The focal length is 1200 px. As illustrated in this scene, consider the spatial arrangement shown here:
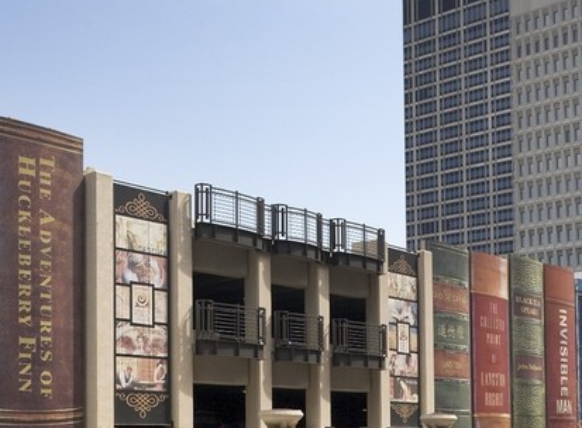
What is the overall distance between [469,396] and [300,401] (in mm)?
6894

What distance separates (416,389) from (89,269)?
53.2ft

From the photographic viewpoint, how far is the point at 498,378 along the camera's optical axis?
4940 centimetres

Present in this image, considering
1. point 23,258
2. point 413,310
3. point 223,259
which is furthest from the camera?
point 413,310

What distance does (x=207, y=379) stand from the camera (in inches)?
1496

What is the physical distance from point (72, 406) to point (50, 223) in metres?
5.12

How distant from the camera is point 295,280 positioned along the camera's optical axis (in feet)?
136

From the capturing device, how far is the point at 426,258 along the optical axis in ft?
152

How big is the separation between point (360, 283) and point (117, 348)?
12283 mm

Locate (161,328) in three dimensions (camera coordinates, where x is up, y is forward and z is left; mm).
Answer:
(-3438, 35996, 3866)

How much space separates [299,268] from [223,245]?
3.83m

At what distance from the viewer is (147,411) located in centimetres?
3519

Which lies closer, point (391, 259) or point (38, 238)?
point (38, 238)

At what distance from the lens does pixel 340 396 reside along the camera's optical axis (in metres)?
50.3

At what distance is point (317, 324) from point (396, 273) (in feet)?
17.9

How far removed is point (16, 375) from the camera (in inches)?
1267

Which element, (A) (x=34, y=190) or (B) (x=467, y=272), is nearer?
(A) (x=34, y=190)

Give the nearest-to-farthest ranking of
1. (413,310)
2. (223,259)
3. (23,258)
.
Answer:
(23,258) < (223,259) < (413,310)

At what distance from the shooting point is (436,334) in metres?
46.5

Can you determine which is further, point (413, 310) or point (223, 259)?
point (413, 310)

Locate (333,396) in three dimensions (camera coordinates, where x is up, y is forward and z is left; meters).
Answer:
(-7.64, 49.90, -1.76)

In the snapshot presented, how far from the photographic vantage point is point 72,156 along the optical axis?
34350 millimetres

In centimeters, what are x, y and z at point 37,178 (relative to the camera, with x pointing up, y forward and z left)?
(96, 3320, 689)
